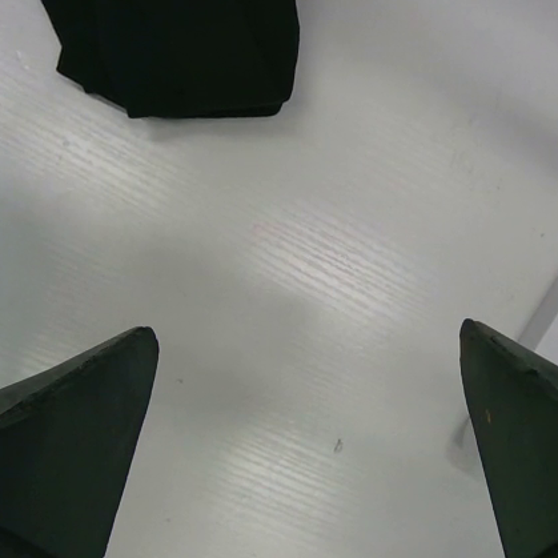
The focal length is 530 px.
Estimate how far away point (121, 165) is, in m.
0.27
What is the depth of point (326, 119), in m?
0.28
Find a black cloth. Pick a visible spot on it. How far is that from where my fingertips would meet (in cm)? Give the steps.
Where the fingertips would meet: at (306, 336), depth ≈ 14.9 cm
Black cloth: at (172, 31), depth ≈ 22.6 cm
Ahead = object depth - fingertip depth = 22.6 - 14.9 = 7.7 cm
Right of the fingertips ≈ -6.1 cm
Down from the fingertips ≈ -12.2 cm
Total distance = sqrt(ahead^2 + right^2 + down^2) = sqrt(7.7^2 + (-6.1)^2 + (-12.2)^2) = 15.7 cm
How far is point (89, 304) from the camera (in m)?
0.26
